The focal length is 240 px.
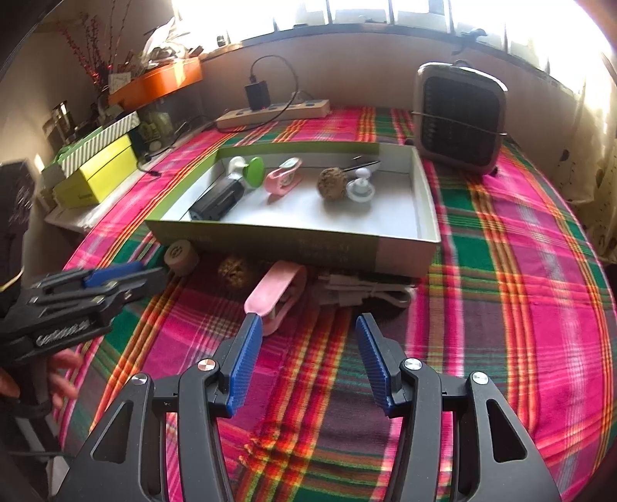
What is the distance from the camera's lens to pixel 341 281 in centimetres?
14.4

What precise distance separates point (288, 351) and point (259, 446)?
2.36 inches

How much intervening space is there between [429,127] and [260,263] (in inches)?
9.64

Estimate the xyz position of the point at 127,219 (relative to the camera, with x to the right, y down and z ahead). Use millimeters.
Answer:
(-258, -56, 267)

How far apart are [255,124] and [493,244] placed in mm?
479

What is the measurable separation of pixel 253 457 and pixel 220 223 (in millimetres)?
150

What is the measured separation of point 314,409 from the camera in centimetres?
10.8

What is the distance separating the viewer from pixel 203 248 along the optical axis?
0.187 metres

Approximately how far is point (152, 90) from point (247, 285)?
21.93 inches

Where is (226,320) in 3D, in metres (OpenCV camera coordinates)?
(-0.054, 0.042, 0.150)

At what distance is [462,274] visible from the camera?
14.8 centimetres

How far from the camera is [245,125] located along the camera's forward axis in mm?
451

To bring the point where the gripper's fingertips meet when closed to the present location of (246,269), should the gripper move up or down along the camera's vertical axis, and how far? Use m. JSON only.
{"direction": "up", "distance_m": 0.029}

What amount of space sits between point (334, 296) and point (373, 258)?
0.034m

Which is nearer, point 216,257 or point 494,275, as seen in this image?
point 494,275

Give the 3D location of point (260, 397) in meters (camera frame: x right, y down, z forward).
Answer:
(-0.026, 0.077, 0.115)

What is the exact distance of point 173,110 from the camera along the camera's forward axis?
1.509 ft

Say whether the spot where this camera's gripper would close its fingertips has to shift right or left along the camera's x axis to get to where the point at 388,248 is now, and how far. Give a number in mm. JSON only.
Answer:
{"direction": "right", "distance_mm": 48}

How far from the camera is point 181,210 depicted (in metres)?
0.229

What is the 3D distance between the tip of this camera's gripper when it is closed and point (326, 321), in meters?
0.017

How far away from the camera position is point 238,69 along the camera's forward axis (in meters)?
0.456

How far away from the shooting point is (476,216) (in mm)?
186

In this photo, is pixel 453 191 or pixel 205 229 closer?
pixel 205 229

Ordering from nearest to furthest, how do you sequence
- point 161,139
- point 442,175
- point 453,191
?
point 453,191
point 442,175
point 161,139

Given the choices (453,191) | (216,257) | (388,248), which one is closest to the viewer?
(388,248)

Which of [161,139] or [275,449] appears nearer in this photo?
[275,449]

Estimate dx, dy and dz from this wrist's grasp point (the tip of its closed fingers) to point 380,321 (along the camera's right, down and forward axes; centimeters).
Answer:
(4.4, 0.2, 0.8)
